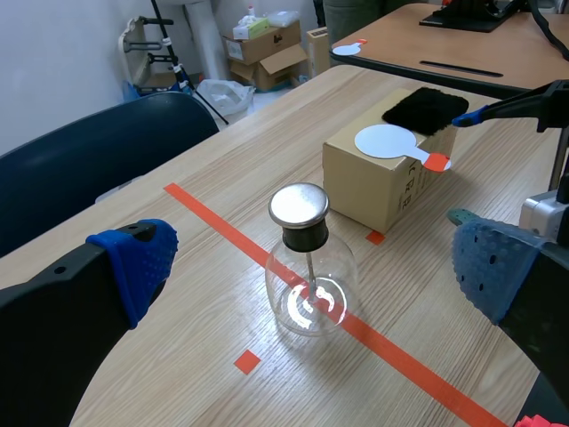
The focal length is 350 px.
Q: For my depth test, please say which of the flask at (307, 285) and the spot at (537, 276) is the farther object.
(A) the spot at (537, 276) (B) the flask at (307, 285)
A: B
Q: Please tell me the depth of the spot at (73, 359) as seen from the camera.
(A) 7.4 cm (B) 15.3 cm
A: A
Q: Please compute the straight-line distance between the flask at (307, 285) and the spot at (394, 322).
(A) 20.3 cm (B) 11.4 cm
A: B
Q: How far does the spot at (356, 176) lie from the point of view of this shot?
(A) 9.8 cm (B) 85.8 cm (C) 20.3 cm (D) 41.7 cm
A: D
